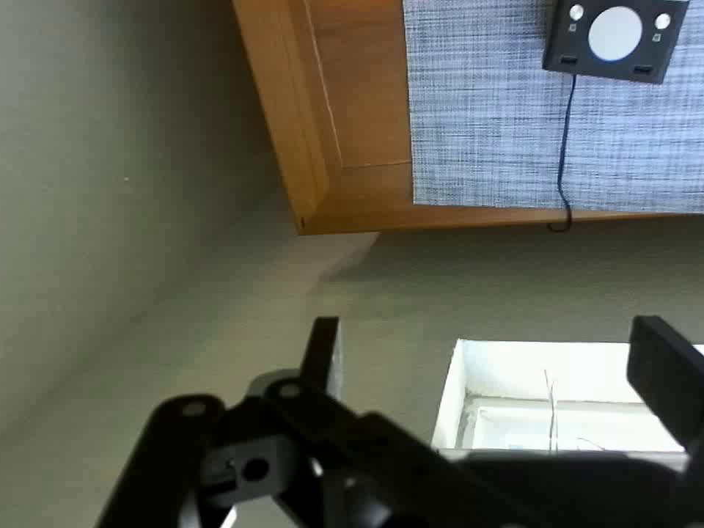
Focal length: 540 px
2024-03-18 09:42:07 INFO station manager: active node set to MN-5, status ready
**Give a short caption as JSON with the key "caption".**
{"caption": "A gripper near an open white box, with a black device on a woven mat above"}

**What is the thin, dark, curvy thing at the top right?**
It is a black cable running from a boxy black device.

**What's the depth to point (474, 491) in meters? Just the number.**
0.076

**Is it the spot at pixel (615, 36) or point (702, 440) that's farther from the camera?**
spot at pixel (615, 36)

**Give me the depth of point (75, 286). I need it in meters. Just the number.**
0.725

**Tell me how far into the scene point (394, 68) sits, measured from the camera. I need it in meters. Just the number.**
0.563

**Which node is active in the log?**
The active node is MN-5.

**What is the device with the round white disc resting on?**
A blue-grey woven mat

